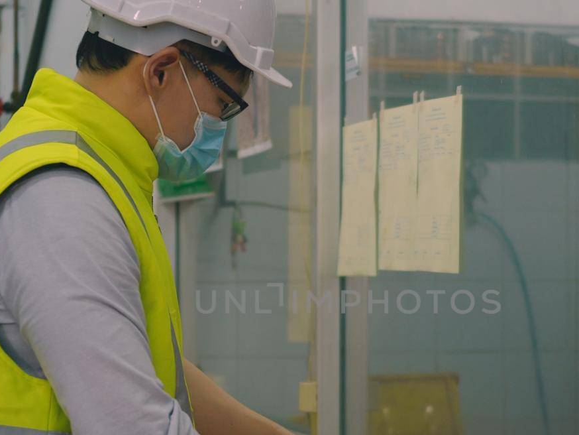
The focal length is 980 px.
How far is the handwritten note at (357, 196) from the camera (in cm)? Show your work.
Opposite edges: (359, 121), (358, 276)
Actual span ≈ 31.8 cm
Span in the image = √((359 - 358)² + (276 - 121)²) = 155 px
Distance = focal length · actual span / span in the image = 980 · 31.8 / 155 = 201.1 cm
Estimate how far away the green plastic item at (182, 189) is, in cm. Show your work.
Opposite edges: (157, 192), (213, 185)
Actual span ≈ 17.4 cm
Span in the image = √((213 - 157)² + (192 - 185)²) = 56 px
Distance = focal length · actual span / span in the image = 980 · 17.4 / 56 = 304.5 cm
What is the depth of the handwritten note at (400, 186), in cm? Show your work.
Opposite edges: (399, 107), (396, 271)
Actual span ≈ 31.3 cm
Span in the image = √((399 - 396)² + (271 - 107)²) = 164 px
Distance = focal length · actual span / span in the image = 980 · 31.3 / 164 = 187.0 cm
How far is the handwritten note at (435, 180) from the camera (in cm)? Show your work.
Opposite edges: (441, 97), (438, 273)
Actual span ≈ 31.2 cm
Span in the image = √((441 - 438)² + (273 - 97)²) = 176 px
Distance = focal length · actual span / span in the image = 980 · 31.2 / 176 = 173.7 cm
